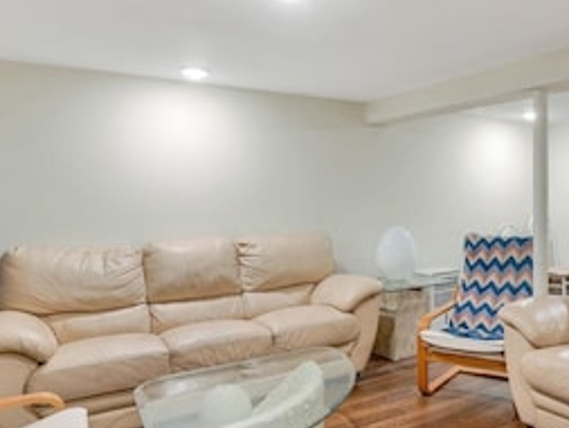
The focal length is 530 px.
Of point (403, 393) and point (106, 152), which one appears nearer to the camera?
point (403, 393)

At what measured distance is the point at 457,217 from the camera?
528cm

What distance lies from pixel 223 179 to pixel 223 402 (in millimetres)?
2331

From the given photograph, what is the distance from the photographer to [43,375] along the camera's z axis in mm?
3071

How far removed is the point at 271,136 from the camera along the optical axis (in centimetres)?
456

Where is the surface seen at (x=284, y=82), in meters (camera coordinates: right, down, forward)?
(0.07, -0.99, 4.12)

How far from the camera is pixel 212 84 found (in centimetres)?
435

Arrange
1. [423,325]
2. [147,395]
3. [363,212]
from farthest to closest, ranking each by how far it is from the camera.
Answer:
[363,212] > [423,325] > [147,395]

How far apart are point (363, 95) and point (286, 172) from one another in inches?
36.4

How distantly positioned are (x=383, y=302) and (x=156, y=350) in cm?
174

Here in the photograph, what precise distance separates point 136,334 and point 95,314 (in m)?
0.35

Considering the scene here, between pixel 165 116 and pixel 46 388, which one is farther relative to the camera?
pixel 165 116

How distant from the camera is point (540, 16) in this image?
2352 millimetres

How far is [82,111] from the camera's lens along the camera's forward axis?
162 inches

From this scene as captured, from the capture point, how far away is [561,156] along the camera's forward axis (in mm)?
5273

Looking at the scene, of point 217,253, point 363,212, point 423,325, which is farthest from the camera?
point 363,212

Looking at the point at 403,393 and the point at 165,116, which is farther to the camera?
the point at 165,116

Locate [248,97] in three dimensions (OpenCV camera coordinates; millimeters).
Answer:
(-204, -933, 4494)

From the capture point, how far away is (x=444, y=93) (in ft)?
12.4

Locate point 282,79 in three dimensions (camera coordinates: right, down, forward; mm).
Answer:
(52, -988, 4049)

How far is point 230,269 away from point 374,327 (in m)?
1.14

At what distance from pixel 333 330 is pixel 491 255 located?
4.07ft

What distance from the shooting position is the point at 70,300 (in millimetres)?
3751
